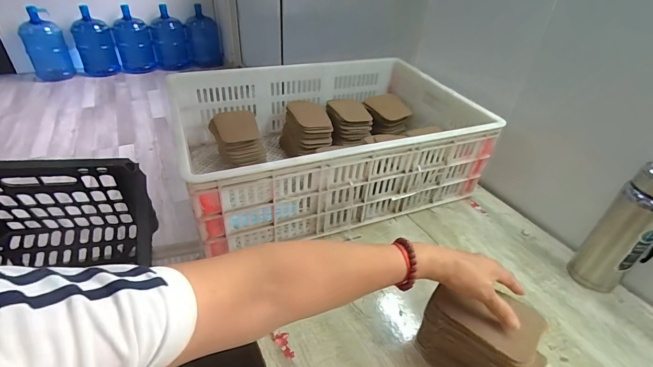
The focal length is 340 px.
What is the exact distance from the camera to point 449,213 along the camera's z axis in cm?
73.6

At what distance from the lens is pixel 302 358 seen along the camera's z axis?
0.46 metres

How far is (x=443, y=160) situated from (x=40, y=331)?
64.4 cm

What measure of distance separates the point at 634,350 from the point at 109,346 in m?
0.68

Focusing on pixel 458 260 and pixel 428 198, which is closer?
pixel 458 260

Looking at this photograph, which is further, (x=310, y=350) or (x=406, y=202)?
(x=406, y=202)

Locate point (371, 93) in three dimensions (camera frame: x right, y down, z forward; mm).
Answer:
(134, -268, 1006)

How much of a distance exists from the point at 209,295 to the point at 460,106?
0.71 m

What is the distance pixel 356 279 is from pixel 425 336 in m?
0.21

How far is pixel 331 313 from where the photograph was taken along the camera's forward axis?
1.694ft

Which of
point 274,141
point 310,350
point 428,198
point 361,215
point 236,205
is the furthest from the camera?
point 274,141

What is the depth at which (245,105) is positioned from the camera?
87.8 centimetres

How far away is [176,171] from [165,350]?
177.1 centimetres

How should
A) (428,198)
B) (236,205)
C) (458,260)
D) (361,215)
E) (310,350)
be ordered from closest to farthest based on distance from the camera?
(458,260), (310,350), (236,205), (361,215), (428,198)

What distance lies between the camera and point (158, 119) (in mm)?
2579

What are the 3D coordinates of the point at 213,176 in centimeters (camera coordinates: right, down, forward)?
(-15.7, -1.0, 46.9)

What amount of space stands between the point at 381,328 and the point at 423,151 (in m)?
0.32

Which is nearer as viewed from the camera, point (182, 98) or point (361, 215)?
point (361, 215)

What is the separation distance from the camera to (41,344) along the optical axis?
0.532 feet

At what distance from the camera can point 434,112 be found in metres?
0.87

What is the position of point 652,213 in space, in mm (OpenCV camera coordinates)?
(479, 44, 497)

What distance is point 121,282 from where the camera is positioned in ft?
0.67

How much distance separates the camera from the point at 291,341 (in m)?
0.48
